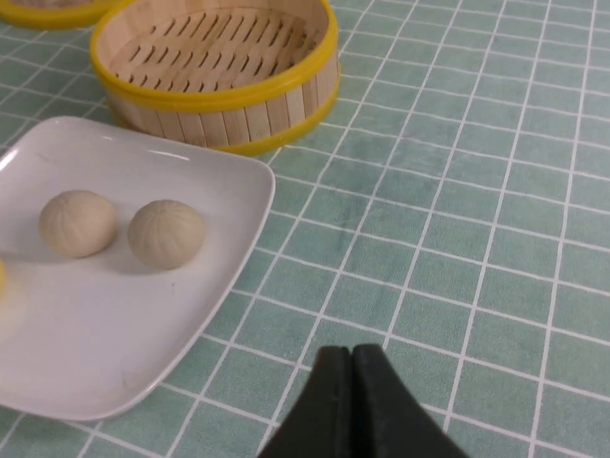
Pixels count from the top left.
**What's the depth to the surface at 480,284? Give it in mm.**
402

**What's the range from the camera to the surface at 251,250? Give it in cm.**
41.2

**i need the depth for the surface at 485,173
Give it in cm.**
48.0

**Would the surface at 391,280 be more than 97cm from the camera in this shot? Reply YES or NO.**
NO

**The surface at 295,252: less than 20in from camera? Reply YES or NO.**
YES

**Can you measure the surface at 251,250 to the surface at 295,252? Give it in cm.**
3.8

